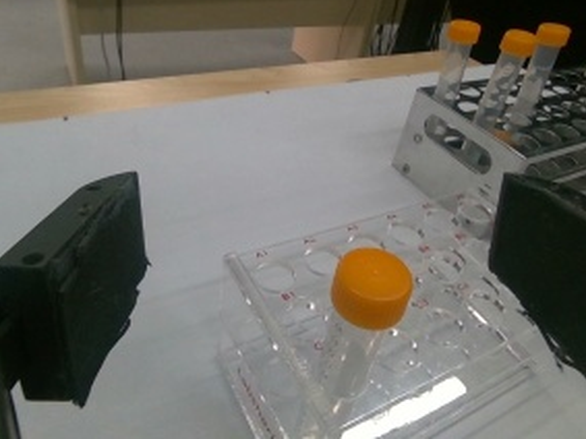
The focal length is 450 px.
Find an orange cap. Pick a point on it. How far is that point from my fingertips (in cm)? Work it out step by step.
Where the fingertips would meet: at (311, 198), depth ≈ 11.2 cm
Orange cap: at (373, 276), depth ≈ 12.0 cm
Forward = object depth - fingertip depth = 12.0 - 11.2 = 0.8 cm
Right of the fingertips ≈ 1.8 cm
Down from the fingertips ≈ 2.1 cm
Distance = sqrt(forward^2 + right^2 + down^2) = sqrt(0.8^2 + 1.8^2 + 2.1^2) = 2.9 cm
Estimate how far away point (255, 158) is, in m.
0.377
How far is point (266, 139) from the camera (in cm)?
40.2
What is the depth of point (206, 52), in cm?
237.4
